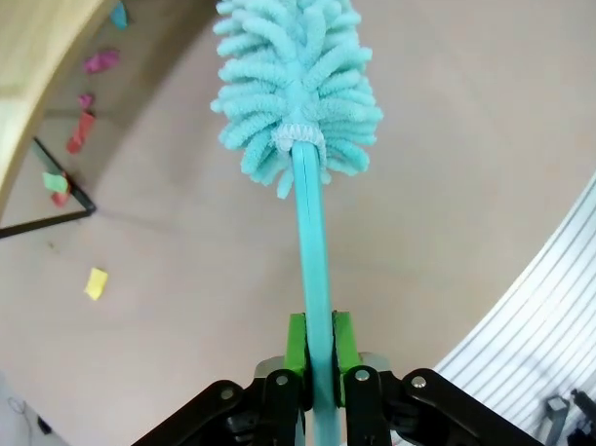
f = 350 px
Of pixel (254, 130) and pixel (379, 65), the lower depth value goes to pixel (254, 130).
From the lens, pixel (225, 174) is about 0.33 meters away.
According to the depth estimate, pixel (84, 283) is 0.37 meters from the camera.
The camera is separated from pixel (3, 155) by 0.18 meters.
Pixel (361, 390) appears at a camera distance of 0.09 meters.
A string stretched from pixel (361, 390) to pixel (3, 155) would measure 0.26 meters.
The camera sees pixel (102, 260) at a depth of 0.36 meters.
